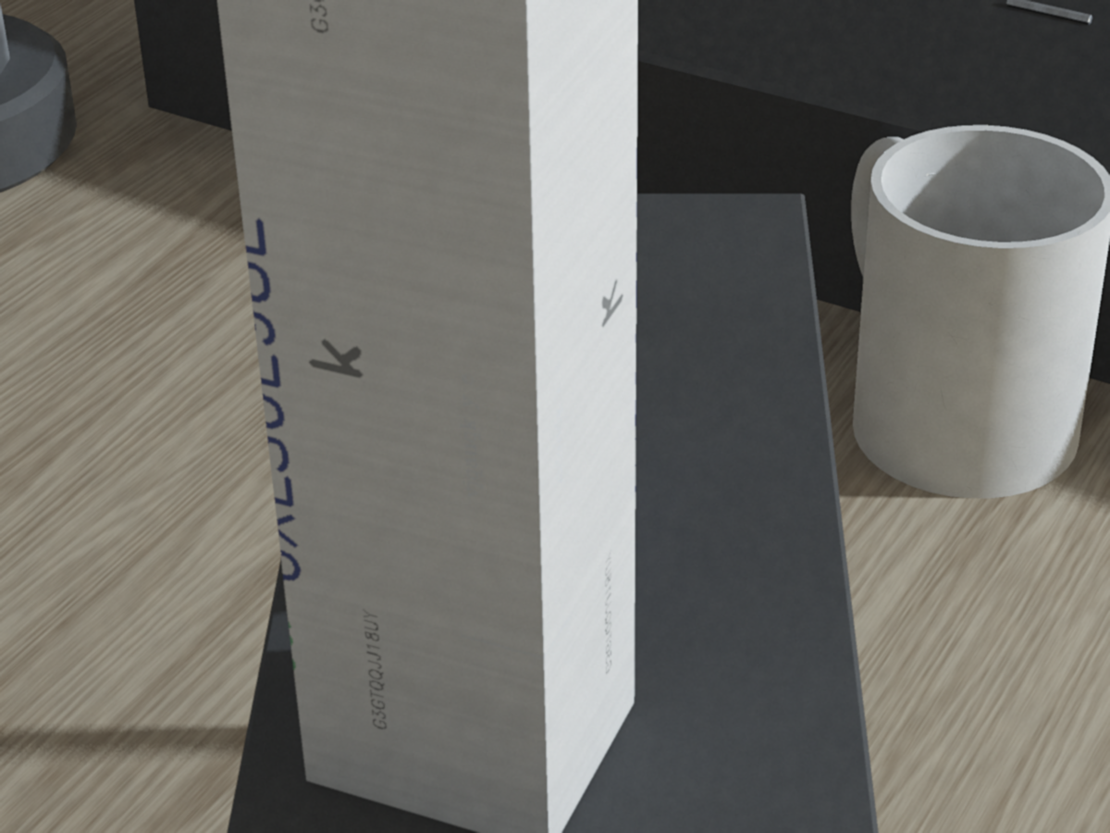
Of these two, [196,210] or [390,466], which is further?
[196,210]

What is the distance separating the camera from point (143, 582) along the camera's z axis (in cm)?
67.3

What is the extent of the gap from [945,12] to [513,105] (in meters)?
0.701

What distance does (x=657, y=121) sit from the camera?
78.4cm

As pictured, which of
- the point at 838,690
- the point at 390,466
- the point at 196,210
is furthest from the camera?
the point at 196,210

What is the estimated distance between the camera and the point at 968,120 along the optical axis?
34.81 inches

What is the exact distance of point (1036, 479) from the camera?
0.700 metres

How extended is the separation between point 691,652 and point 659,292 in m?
0.120

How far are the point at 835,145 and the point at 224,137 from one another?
0.263 meters

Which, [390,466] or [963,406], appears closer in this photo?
[390,466]

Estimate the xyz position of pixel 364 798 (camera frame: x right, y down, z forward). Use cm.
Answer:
(-3.2, 6.5, 38.6)

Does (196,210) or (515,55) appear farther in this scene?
(196,210)

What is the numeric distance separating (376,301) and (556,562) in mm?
51

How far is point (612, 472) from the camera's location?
1.183ft

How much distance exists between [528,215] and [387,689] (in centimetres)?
9.9

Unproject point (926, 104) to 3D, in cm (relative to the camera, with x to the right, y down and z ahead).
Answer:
(14.7, -12.3, 89.6)

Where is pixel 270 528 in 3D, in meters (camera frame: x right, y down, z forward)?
(-0.087, 0.034, 0.693)

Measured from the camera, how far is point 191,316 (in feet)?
2.585

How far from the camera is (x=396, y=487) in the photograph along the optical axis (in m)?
0.340

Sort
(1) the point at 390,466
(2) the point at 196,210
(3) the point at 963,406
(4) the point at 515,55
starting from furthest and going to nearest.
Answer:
(2) the point at 196,210 → (3) the point at 963,406 → (1) the point at 390,466 → (4) the point at 515,55

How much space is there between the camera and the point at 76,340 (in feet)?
2.549

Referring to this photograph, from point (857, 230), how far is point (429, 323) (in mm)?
449

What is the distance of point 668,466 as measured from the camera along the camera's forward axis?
45.9 cm
